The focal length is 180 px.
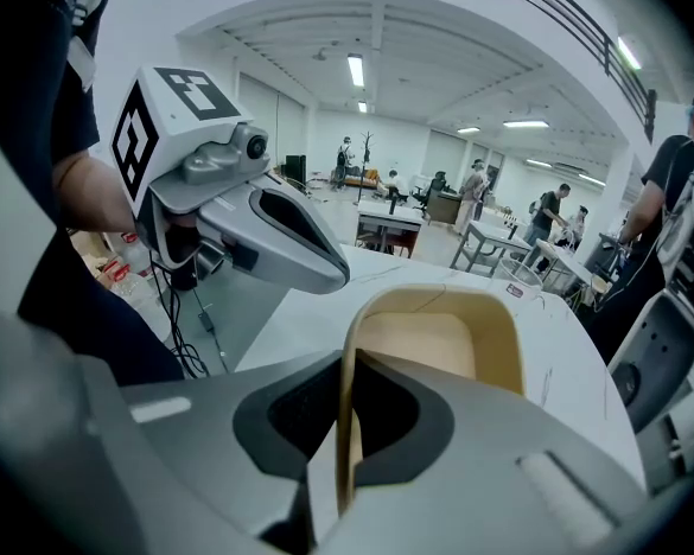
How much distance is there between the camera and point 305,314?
0.256 m

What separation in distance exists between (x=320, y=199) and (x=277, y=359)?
178.07 inches

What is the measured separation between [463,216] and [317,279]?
4303 millimetres

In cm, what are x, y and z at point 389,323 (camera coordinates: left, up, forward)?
(-3.4, -3.7, 13.9)

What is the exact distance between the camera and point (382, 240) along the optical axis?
189.8 cm

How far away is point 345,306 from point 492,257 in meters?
2.542

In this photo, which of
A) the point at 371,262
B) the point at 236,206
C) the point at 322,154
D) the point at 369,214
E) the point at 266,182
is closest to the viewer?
the point at 236,206

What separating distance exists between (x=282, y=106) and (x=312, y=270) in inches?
213.23

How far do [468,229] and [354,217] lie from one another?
2.149 m

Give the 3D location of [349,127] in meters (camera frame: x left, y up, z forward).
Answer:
(-0.047, 4.496, 4.361)

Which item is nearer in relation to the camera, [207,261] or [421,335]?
[207,261]

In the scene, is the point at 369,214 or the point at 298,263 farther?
the point at 369,214

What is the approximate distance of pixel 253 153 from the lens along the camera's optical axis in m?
0.107

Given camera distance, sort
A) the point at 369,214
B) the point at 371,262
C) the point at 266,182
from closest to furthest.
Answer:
1. the point at 266,182
2. the point at 371,262
3. the point at 369,214

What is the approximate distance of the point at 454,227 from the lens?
369.3cm

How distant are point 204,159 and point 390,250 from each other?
6.971ft

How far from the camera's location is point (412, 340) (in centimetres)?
13.8

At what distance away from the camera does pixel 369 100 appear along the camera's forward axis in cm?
343.7

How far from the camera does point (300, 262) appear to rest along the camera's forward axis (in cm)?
10.8

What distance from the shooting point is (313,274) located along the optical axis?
11.3cm

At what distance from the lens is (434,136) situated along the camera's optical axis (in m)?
4.244

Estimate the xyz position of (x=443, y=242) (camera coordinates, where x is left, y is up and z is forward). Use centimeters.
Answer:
(-189.1, 67.3, 321.8)

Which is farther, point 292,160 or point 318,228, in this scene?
point 292,160
